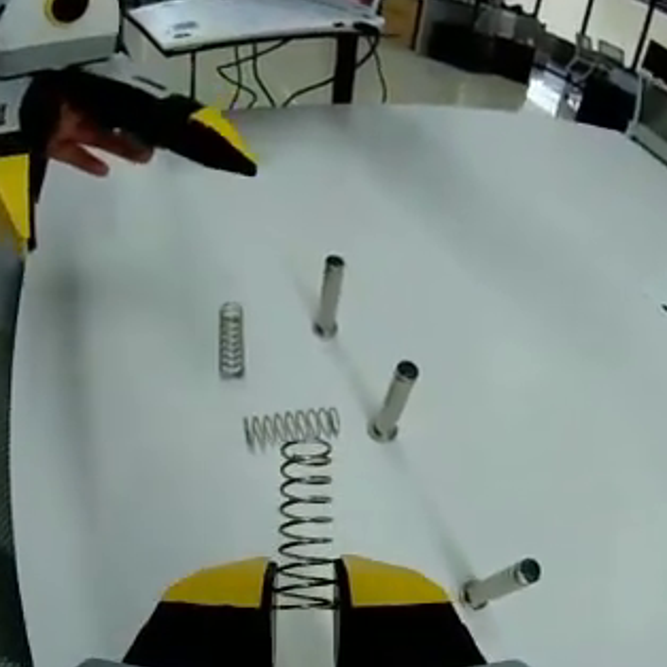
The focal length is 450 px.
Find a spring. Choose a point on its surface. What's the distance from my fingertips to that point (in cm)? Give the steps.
Where the fingertips would meet: pixel (304, 570), depth ≈ 12.5 cm
Spring: pixel (298, 425), depth ≈ 25.3 cm
Forward = object depth - fingertip depth = 25.3 - 12.5 = 12.8 cm
Right of the fingertips ≈ 0.0 cm
Down from the fingertips ≈ -2.7 cm
Total distance = √(forward² + right² + down²) = √(12.8² + 0.0² + (-2.7)²) = 13.1 cm
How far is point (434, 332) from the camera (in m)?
0.305
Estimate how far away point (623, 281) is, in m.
0.371
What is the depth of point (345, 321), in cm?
30.7
